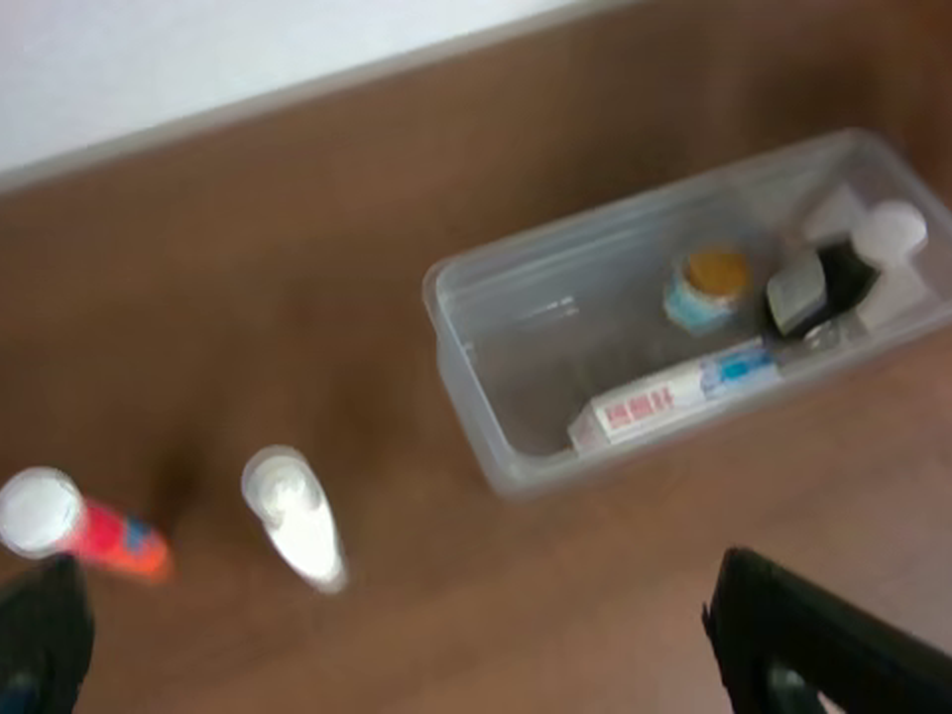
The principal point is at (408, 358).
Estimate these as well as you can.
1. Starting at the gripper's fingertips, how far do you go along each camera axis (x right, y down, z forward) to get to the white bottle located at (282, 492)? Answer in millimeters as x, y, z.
(-52, 24, 182)
